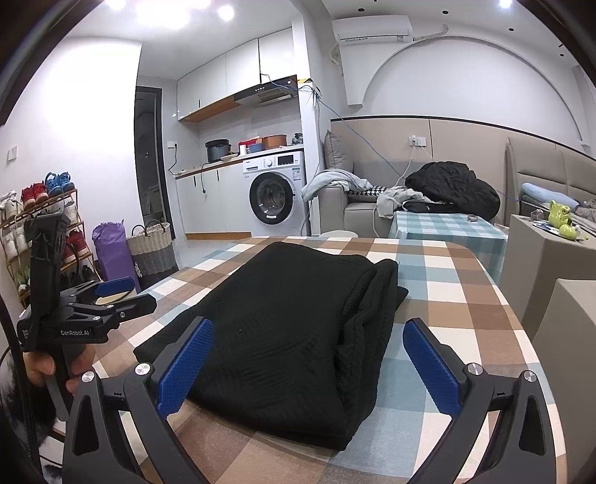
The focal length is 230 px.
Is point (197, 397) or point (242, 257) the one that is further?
point (242, 257)

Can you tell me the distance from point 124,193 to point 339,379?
8.321 feet

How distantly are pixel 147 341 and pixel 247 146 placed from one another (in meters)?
2.80

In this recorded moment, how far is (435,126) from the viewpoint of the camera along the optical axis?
2073 millimetres

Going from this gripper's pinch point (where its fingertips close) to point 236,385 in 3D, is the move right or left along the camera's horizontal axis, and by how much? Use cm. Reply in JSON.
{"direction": "left", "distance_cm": 6.4}

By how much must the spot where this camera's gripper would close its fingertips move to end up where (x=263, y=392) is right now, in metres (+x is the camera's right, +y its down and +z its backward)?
(-0.037, 0.078, -0.040)

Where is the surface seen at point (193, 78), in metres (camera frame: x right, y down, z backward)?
(-1.806, -2.884, -2.473)

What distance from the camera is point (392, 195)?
1628mm

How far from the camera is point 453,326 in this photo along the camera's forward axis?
0.797ft

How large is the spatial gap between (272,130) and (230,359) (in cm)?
335.6

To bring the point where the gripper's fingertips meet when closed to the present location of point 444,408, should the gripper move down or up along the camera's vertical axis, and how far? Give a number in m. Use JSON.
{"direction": "down", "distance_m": 0.019}

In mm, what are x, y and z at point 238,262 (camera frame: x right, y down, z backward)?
(-161, 10, -528)

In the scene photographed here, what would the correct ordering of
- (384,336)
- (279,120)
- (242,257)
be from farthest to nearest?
1. (279,120)
2. (242,257)
3. (384,336)

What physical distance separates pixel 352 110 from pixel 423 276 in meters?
2.81

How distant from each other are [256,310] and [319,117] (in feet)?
7.57

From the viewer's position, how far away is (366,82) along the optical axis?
2.14 metres

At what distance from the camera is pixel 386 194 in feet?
5.51

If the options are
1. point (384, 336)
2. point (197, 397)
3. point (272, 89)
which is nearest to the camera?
point (197, 397)

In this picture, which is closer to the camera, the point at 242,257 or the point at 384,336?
the point at 384,336

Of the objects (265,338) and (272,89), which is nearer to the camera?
(265,338)

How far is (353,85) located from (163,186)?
10.548 ft

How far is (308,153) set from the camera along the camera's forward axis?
6.875 ft

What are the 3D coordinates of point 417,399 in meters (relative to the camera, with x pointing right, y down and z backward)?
(0.100, 0.128, -0.160)

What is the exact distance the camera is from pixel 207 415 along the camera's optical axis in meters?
0.16

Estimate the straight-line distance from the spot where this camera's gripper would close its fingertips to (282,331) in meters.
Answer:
0.13

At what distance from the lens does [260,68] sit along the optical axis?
2.08m

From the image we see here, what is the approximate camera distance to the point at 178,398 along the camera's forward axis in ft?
0.21
